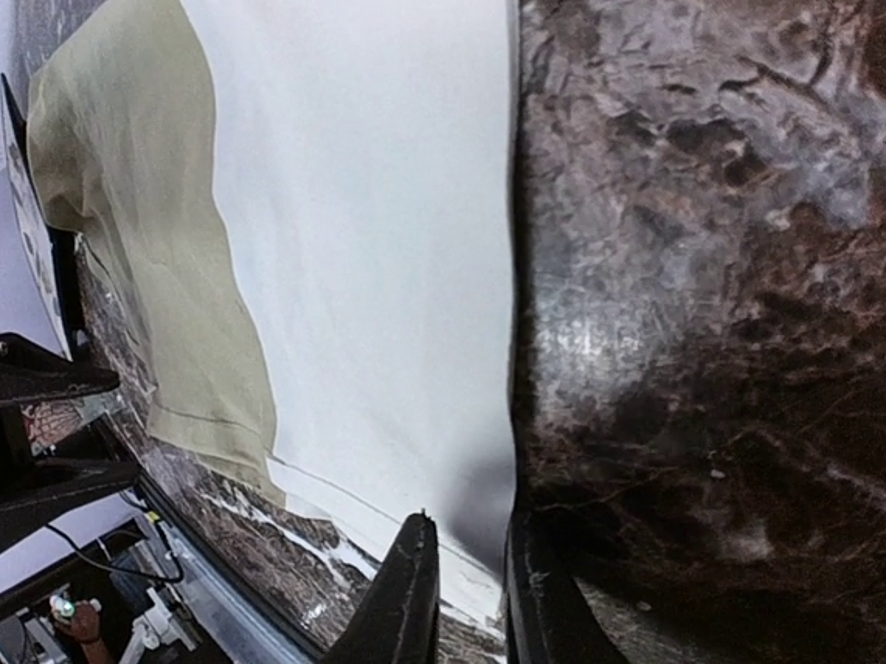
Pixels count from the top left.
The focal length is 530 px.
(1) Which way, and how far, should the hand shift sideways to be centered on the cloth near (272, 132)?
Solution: 3.8 centimeters to the left.
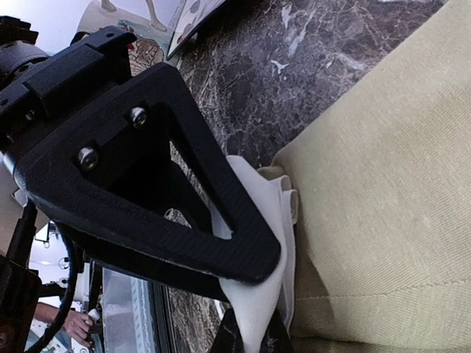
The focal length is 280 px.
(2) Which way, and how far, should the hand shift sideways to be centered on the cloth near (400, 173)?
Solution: 3.8 centimeters to the right.
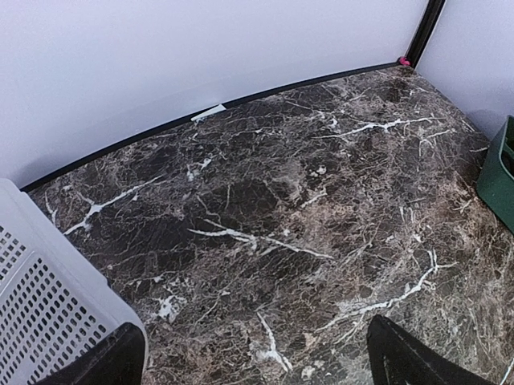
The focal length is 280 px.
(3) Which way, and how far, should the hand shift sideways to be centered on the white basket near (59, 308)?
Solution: 21.9 centimeters to the left.
